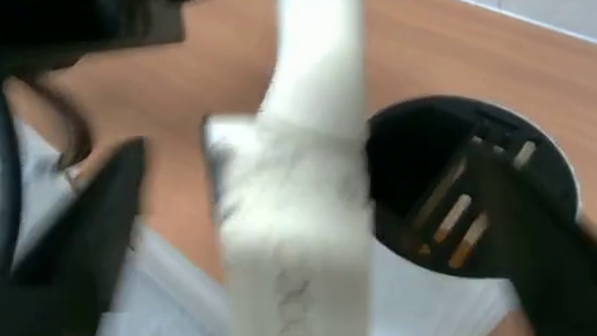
[request] Does the spot at pixel (349, 99) lie beyond 200 mm of the camera?
[reply] No
[request] whats closer to the camera the spot at pixel (191, 236) or the spot at pixel (456, 81)
[reply] spot at pixel (191, 236)
[request] Work out how far the spot at pixel (217, 135) is from the camera's viewpoint. Give it in millimetres.
[reply] 122
[request] how far between the spot at pixel (217, 135) and the spot at pixel (258, 41)
Give it in millimetres.
[reply] 672
[request] Is the distance from the camera to the spot at pixel (327, 59) smaller than the distance from the camera to the spot at pixel (258, 41)?
[reply] Yes
[request] How far into the scene is the spot at pixel (343, 98), counting from the camera? Give it in millimetres.
[reply] 123
[request] Please give distance of the spot at pixel (343, 98) from the spot at pixel (327, 59). Give it in millimetres.
[reply] 11
[request] Could you work out the distance between the spot at pixel (456, 81) and the spot at pixel (349, 99)? Give it in millimetres.
[reply] 584
